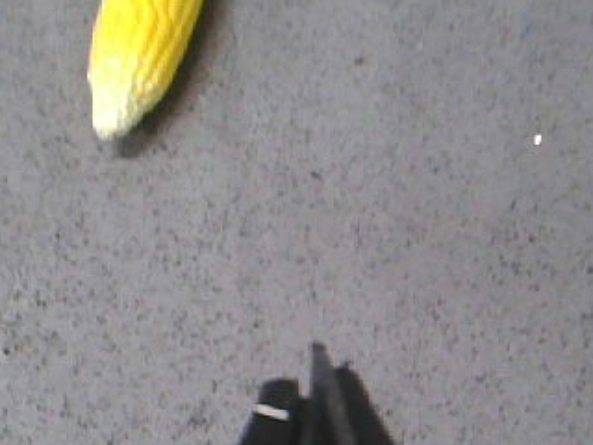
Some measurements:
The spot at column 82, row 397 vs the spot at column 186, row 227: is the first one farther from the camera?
No

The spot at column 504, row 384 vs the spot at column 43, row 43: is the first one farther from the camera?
No

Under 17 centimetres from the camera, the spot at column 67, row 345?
No

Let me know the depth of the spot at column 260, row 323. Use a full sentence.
The camera's distance to the spot at column 260, row 323 comes out to 35.8 centimetres.

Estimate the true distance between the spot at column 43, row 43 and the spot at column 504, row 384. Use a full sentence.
The straight-line distance between the spot at column 43, row 43 and the spot at column 504, row 384 is 30.7 centimetres.

